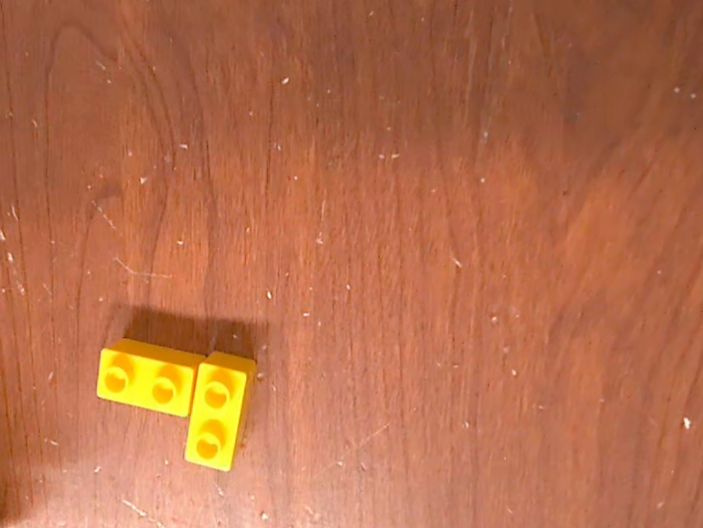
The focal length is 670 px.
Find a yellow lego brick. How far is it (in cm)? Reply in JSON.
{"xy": [228, 374], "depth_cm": 21.1}
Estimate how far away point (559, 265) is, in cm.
20.6
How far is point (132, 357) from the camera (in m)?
0.218
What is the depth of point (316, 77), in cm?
20.8
